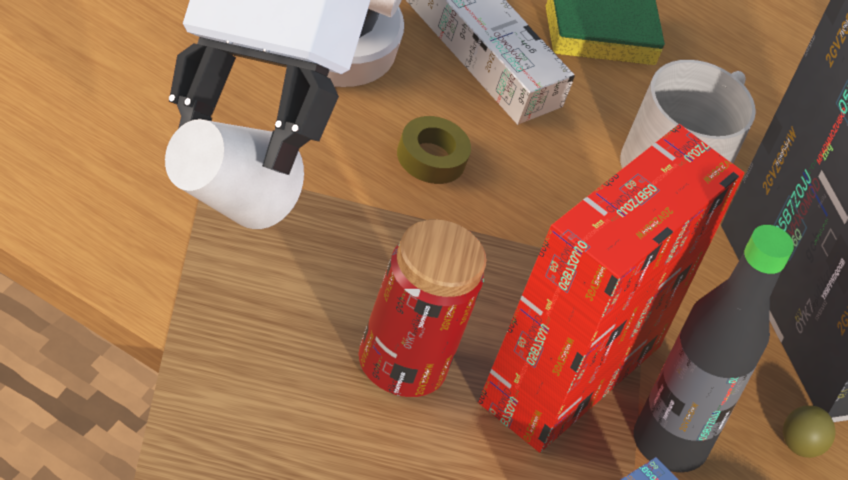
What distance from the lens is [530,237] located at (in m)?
2.07

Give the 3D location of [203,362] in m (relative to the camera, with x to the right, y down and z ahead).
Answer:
(-0.162, 0.090, 1.903)

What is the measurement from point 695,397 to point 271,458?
12.19 inches

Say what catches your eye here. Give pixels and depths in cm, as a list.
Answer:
- box (608, 286): 178.7 cm
- jar (422, 308): 184.7 cm

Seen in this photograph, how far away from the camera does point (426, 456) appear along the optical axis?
1895 millimetres

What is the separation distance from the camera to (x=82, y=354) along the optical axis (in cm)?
292.1

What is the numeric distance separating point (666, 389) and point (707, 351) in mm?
64

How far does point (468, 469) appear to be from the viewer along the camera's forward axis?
1.90 meters

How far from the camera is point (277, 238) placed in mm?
2002

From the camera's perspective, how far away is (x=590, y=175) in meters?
2.13

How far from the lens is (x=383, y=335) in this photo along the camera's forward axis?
6.191ft

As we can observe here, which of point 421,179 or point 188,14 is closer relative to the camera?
point 188,14

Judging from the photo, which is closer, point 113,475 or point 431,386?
point 431,386

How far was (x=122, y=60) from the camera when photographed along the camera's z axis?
209.0 cm

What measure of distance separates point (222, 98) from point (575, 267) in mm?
416

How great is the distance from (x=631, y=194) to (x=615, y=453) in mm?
220

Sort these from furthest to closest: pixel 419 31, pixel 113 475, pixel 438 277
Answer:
pixel 113 475 → pixel 419 31 → pixel 438 277

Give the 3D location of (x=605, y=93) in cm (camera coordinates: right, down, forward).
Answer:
(15.4, -12.4, 220.1)
